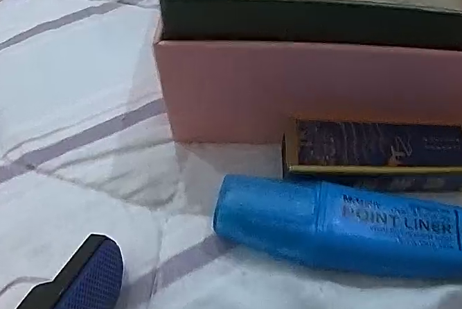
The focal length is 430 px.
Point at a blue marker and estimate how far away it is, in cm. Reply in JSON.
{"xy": [318, 226], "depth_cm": 11.5}
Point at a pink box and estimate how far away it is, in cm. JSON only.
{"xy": [226, 91], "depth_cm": 12.9}
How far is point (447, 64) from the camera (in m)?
0.124
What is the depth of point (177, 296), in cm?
11.0
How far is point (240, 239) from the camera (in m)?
0.119
